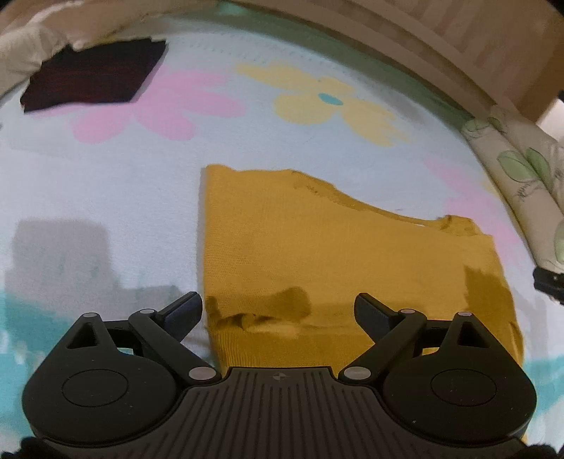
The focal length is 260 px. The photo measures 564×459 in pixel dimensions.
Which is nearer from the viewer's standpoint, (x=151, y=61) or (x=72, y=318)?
(x=72, y=318)

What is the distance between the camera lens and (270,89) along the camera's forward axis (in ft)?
1.195

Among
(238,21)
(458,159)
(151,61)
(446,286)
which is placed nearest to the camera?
(446,286)

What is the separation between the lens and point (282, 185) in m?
0.245

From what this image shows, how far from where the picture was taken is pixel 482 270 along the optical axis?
27.8 cm

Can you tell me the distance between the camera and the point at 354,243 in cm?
23.2

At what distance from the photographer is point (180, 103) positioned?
10.89 inches

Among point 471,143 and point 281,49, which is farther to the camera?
point 471,143

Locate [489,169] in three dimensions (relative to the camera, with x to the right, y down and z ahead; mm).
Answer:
(605, -197, 563)

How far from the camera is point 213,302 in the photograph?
16.0cm

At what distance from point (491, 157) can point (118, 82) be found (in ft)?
2.869

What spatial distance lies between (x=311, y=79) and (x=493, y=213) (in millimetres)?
475

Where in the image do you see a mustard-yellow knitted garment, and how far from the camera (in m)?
(317, 254), 0.210 m

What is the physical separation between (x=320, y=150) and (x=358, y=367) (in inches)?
11.28

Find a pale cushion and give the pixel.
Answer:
[25,46]

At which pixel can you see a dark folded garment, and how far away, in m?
(95, 76), 0.246 m

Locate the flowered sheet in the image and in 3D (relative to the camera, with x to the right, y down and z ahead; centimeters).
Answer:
(106, 198), at (-14.1, -3.2, 17.7)

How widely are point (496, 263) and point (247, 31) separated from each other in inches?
29.90

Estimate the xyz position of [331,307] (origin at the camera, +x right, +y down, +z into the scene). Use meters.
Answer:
(0.037, 0.051, 0.187)

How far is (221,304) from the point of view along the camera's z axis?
161 millimetres

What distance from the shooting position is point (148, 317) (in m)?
0.089
